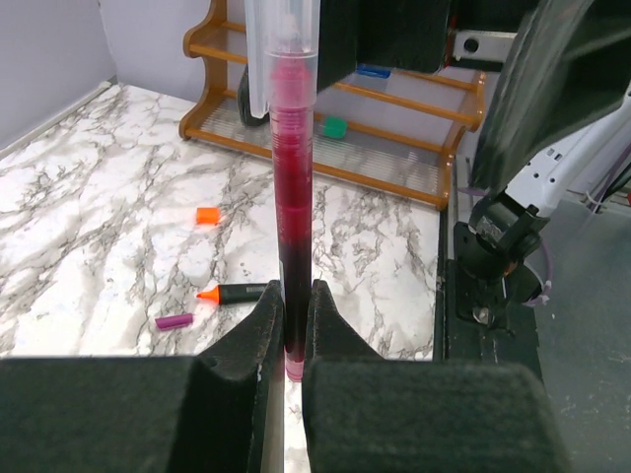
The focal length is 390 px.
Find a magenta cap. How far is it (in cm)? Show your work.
Location: (170, 322)
Edge pixels: (156, 324), (192, 318)
Span in the image = √((192 − 156)² + (324 − 318)²) = 36 px
Real span ≈ 4.0 cm
Depth = focal length × real span / span in the image = 390 × 4.0 / 36 = 43.3 cm
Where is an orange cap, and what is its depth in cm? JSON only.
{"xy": [207, 214], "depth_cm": 57.6}
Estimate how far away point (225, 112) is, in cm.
78.8
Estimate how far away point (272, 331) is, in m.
0.10
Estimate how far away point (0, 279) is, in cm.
46.3
